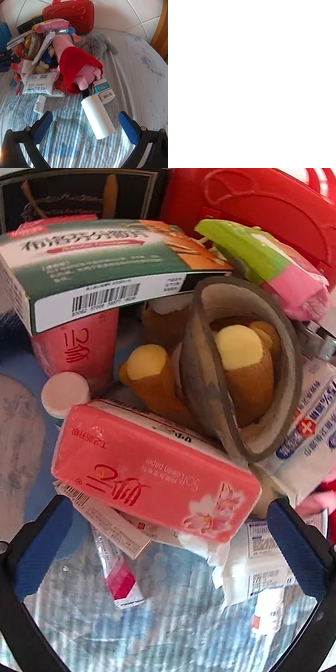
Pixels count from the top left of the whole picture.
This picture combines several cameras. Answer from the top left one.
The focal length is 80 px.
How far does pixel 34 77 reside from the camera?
0.709ft

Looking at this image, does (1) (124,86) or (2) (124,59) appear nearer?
(1) (124,86)

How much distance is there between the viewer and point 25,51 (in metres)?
0.215

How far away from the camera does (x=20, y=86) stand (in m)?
0.254

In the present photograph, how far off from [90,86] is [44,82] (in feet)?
0.432

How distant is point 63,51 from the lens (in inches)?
8.24

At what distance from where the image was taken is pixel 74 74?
6.48 inches

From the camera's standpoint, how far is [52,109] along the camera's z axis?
207 millimetres

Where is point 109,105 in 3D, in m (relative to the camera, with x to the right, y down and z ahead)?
(0.069, 0.060, 0.207)

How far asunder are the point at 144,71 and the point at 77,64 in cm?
29.8

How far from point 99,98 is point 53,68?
0.192 m

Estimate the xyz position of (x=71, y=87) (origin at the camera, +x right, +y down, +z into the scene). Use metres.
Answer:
(-0.031, 0.008, 0.192)

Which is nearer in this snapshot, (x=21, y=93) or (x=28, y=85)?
(x=28, y=85)

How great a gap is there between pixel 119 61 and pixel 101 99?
0.207m

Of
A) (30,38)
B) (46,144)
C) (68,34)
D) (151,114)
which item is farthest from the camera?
(68,34)

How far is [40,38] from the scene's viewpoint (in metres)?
0.226

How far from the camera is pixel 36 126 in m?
0.068
